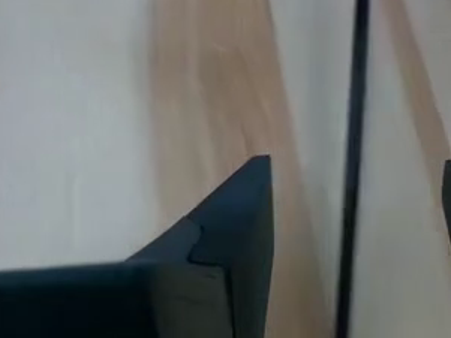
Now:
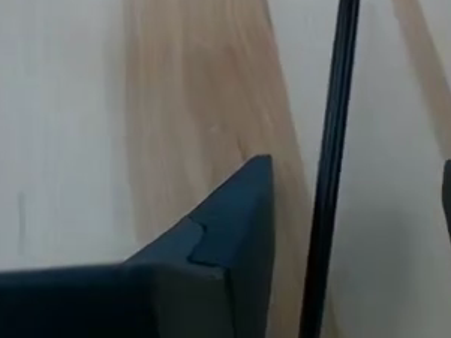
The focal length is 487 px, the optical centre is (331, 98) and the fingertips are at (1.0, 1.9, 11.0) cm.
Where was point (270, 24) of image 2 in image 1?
[273, 29]
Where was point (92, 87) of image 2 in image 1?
[124, 90]
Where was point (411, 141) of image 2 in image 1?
[392, 135]
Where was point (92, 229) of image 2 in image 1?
[124, 219]
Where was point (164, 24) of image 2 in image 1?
[182, 30]
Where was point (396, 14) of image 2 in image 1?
[384, 17]
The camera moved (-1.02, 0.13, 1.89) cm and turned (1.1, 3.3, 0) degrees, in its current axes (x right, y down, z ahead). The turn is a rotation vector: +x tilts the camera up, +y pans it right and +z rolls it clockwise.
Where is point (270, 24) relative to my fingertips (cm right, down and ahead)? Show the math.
Match in image 1: (273, 29)
Lens distortion: small
With the camera's turn undone = (273, 29) rotated by (-1.1, -3.3, 0) degrees = (245, 38)
Parallax in x = 245 - 270 = -25 px
Pixels from centre = 245 - 331 = -86 px
Depth = (focal length × move right - pixels from centre × move ahead) / parallax = (487 × (-1.02) - (-86) × 1.89) / (-25) = (-496.74 - (-162.54)) / (-25) = -334.2 / (-25) = 13.4 cm
Right of the camera = (x - centre x) × depth / focal length = (270 - 331) × 13.4 / 487 = -1.7 cm
Down from the camera = (y - centre y) × depth / focal length = (24 - 98) × 13.4 / 487 = -2.0 cm
From the fingertips = (right, down, depth) - fingertips = (-1.7, -2.0, 13.4) - (1.0, 1.9, 11.0) = (-2.7, -3.9, 2.4) cm
Between the fingers? no
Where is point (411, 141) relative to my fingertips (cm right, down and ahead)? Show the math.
Match in image 1: (392, 135)
Lens distortion: small
With the camera's turn undone = (392, 135) rotated by (-1.1, -3.3, 0) degrees = (364, 144)
Parallax in x = 364 - 411 = -47 px
Pixels from centre = 364 - 331 = 33 px
Depth = (focal length × move right - pixels from centre × move ahead) / parallax = (487 × (-1.02) - 33 × 1.89) / (-47) = (-496.74 - 62.37) / (-47) = -559.11 / (-47) = 11.9 cm
Right of the camera = (x - centre x) × depth / focal length = (411 - 331) × 11.9 / 487 = 2.0 cm
Down from the camera = (y - centre y) × depth / focal length = (141 - 98) × 11.9 / 487 = 1.1 cm
From the fingertips = (right, down, depth) - fingertips = (2.0, 1.1, 11.9) - (1.0, 1.9, 11.0) = (1.0, -0.8, 0.9) cm
Between the fingers? maybe
